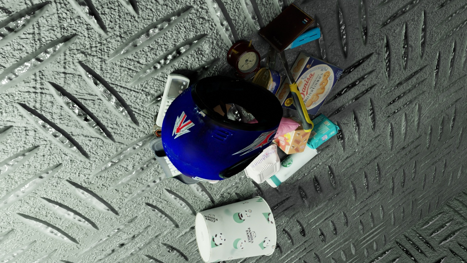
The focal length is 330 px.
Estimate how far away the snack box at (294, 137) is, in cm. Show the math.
Opposite edges: (279, 147), (311, 129)
Real span parallel to the image plane: about 12.9 cm
Span in the image = sqrt((311 - 279)^2 + (147 - 129)^2) = 37 px
Depth = focal length * real span / span in the image = 330 * 12.9 / 37 = 115.1 cm
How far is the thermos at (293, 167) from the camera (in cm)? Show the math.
Opposite edges: (268, 183), (310, 148)
Real span parallel to the image plane: about 21.5 cm
Span in the image = sqrt((310 - 268)^2 + (183 - 148)^2) = 55 px
Depth = focal length * real span / span in the image = 330 * 21.5 / 55 = 129.0 cm
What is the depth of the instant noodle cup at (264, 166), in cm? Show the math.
Opposite edges: (246, 176), (276, 146)
Real span parallel to the image plane: about 15.3 cm
Span in the image = sqrt((276 - 246)^2 + (176 - 146)^2) = 42 px
Depth = focal length * real span / span in the image = 330 * 15.3 / 42 = 120.2 cm
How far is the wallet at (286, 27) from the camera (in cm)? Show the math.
Opposite edges: (268, 43), (303, 10)
Real span parallel to the image plane: about 12.6 cm
Span in the image = sqrt((303 - 268)^2 + (43 - 10)^2) = 48 px
Depth = focal length * real span / span in the image = 330 * 12.6 / 48 = 86.6 cm
